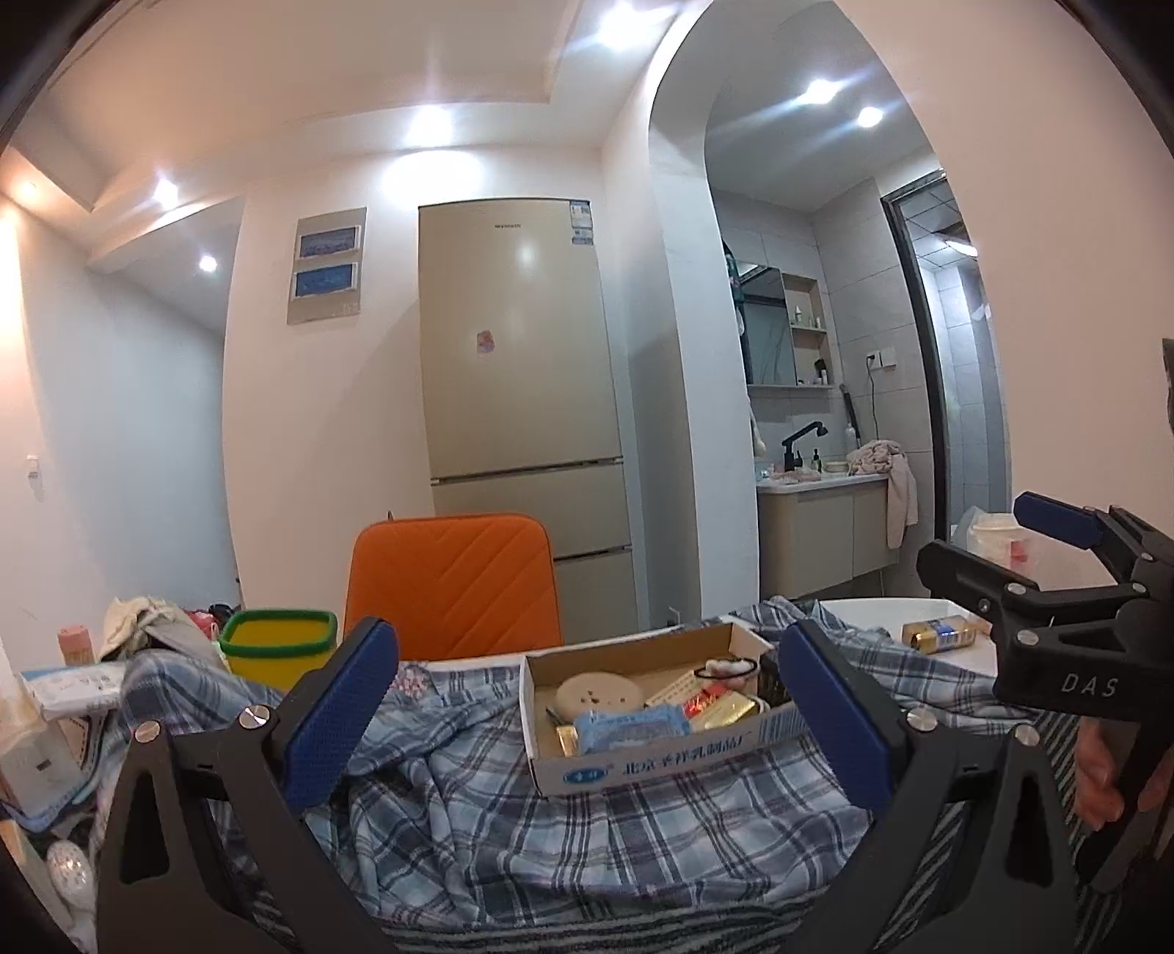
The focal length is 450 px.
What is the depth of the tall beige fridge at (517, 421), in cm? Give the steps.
Actual span ≈ 51.1 cm
Endpoints: (427, 432), (616, 411)
Span in the image = √((616 - 427)² + (432 - 411)²) = 190 px
Distance from the camera = focal length · actual span / span in the image = 450 · 51.1 / 190 = 121.0 cm
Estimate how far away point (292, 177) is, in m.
1.349
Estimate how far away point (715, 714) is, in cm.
31.6
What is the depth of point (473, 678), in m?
0.474
